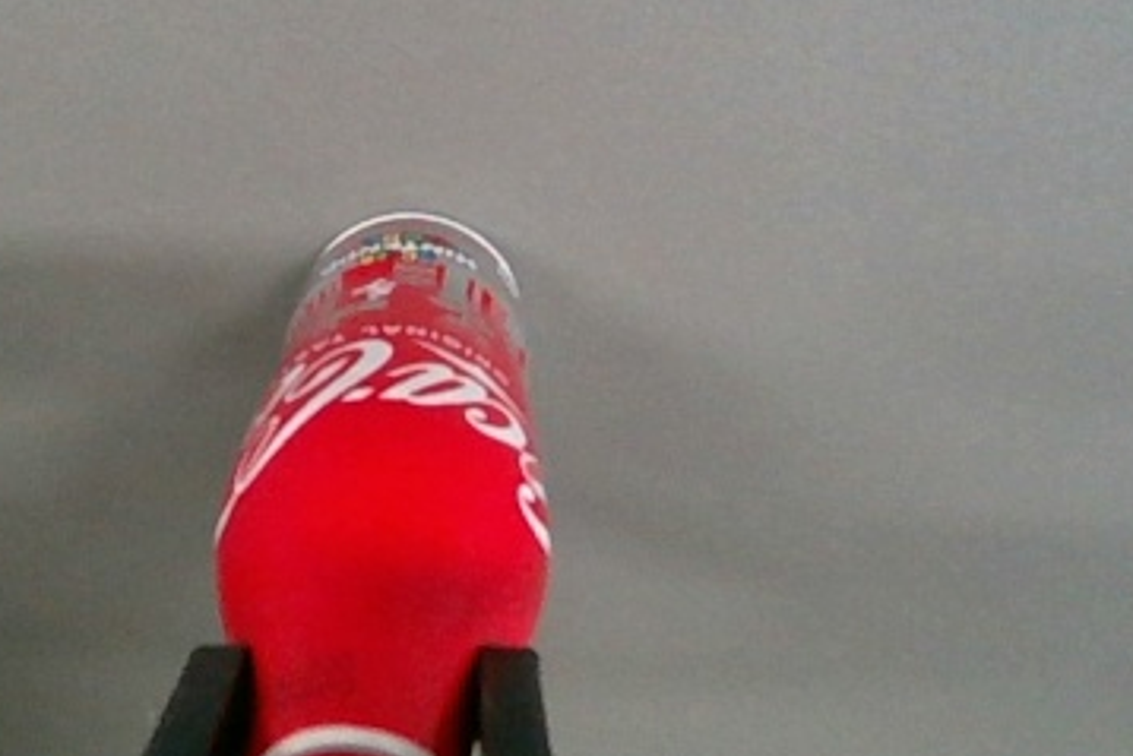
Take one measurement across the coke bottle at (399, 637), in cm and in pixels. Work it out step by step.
True size ≈ 4.1 cm
Edge pixels: (227, 632), (533, 641)
Size in pixels = √((533 - 227)² + (641 - 632)²) = 306 px
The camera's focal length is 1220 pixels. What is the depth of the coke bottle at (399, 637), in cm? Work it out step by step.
Distance from the camera = focal length · true size / size in pixels = 1220 · 4.1 / 306 = 16.3 cm
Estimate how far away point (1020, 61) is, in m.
0.272
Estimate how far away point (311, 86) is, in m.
0.272
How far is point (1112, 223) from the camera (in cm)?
28.4
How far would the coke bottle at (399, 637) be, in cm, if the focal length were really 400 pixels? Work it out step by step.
Distance from the camera = focal length · true size / size in pixels = 400 · 4.1 / 306 = 5.4 cm
